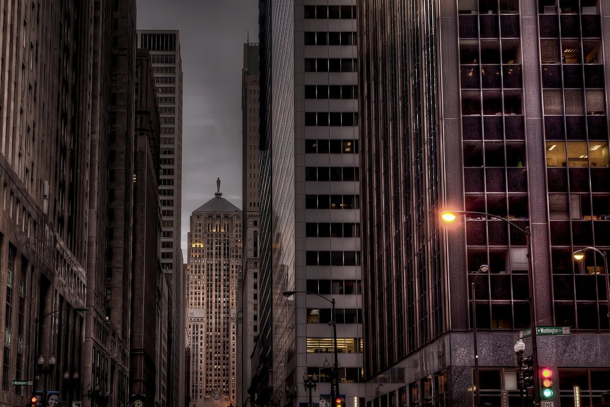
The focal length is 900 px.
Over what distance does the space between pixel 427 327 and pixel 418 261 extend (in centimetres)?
657

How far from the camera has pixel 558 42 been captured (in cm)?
6983

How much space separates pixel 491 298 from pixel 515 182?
873 cm

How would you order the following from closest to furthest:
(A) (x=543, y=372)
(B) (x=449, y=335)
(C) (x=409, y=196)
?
(A) (x=543, y=372)
(B) (x=449, y=335)
(C) (x=409, y=196)

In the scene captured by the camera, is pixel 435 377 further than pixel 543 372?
Yes

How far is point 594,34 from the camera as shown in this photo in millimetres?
69867

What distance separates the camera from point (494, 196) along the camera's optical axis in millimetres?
66499

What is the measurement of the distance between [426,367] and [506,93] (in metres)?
21.8

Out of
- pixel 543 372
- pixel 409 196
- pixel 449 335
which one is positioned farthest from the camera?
pixel 409 196

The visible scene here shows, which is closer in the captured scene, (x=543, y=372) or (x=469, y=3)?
(x=543, y=372)

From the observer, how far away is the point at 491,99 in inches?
2702

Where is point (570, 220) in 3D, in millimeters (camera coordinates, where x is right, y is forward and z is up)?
(18814, 66339, -1276)

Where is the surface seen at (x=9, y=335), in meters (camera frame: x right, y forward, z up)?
(-24.29, 71.48, -10.78)

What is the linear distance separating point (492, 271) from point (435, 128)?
11.9 meters

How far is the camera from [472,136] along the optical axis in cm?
6741

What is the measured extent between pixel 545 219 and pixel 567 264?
3.54 m

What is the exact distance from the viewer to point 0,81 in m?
68.7

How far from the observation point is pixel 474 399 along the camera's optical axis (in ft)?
204

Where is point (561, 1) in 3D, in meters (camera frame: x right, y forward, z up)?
(19.10, 70.71, 15.03)

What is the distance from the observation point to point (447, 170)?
2628 inches

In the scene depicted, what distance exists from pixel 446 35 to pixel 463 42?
135 cm

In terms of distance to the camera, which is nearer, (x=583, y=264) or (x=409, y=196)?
(x=583, y=264)

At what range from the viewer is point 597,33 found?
6990cm
